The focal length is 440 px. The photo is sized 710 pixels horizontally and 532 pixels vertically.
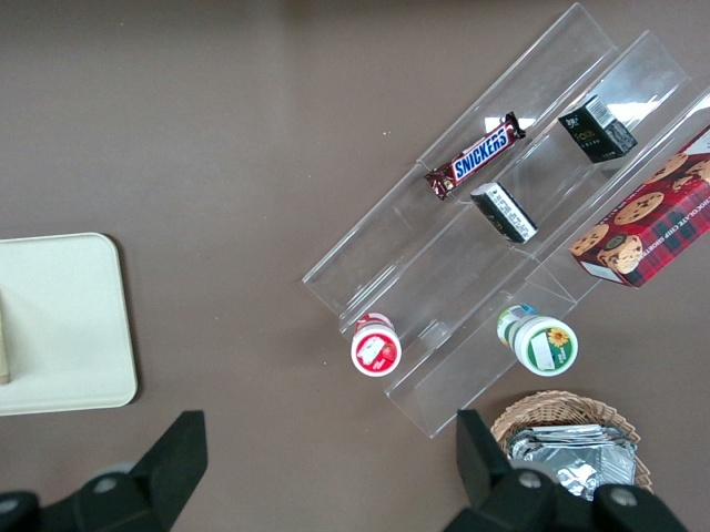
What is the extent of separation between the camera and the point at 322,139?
0.60 metres

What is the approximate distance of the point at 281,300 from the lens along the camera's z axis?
631mm

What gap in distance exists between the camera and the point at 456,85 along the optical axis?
59.3 centimetres

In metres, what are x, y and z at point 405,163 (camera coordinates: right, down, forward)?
(0.060, -0.137, 0.607)

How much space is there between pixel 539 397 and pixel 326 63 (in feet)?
1.78

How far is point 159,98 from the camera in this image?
1.975 feet

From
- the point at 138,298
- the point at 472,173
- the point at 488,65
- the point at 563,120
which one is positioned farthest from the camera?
the point at 138,298

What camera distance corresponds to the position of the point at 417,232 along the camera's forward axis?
61.8cm

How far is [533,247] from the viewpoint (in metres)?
0.52

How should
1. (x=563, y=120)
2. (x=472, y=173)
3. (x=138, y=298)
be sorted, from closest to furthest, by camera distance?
1. (x=563, y=120)
2. (x=472, y=173)
3. (x=138, y=298)

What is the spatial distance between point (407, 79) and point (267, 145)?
21.0 cm

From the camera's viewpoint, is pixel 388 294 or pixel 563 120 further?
pixel 388 294

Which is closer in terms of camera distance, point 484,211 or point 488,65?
point 484,211

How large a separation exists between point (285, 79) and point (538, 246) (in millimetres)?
394

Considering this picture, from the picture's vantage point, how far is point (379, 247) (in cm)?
62.0

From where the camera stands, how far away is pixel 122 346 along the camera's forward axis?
0.64 meters

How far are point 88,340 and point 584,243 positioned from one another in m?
0.66

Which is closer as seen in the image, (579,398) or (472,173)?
(472,173)

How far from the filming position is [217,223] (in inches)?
24.40

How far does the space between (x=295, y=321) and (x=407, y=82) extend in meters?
0.37

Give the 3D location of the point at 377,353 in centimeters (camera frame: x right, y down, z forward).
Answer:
(1.6, 8.9, 43.5)

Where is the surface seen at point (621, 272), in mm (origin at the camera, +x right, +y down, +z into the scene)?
(224, 8, 381)

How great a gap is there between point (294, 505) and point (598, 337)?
20.02 inches
